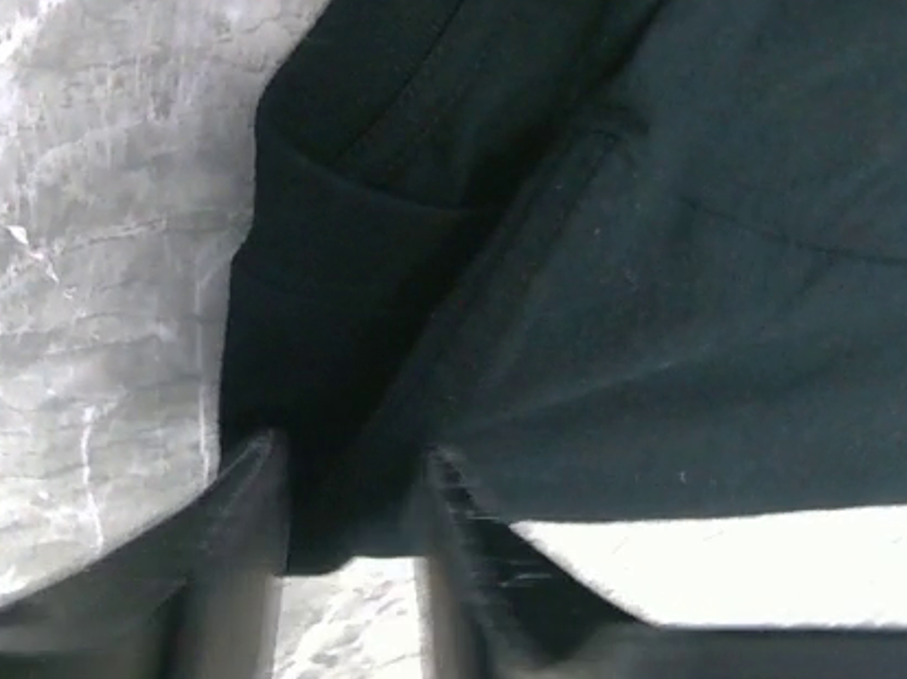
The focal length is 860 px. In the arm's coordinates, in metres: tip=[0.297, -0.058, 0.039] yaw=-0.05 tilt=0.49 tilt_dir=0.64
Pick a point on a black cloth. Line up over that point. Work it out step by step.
Black cloth: at (710, 233)
Going straight down, the gripper lands at: (305, 381)
Error right in the picture ≈ 0.092 m
Error up in the picture ≈ 0.018 m
Picture right, in the arm's axes = (cos(yaw), sin(yaw)) = (cos(-0.05), sin(-0.05)) = (0.999, -0.050)
Picture up, in the arm's axes = (-sin(yaw), cos(yaw)) = (0.050, 0.999)
Move = error right × picture right + error up × picture up = 0.092 × (0.999, -0.050) + 0.018 × (0.050, 0.999) = (0.093, 0.013) m
Target = tip + move = (0.297, -0.058) + (0.093, 0.013) = (0.390, -0.045) m
Distance to move = √(0.093² + 0.013²) = 0.094 m
Already lined up (within 0.02 m)? 0.094 ≥ 0.02, so no
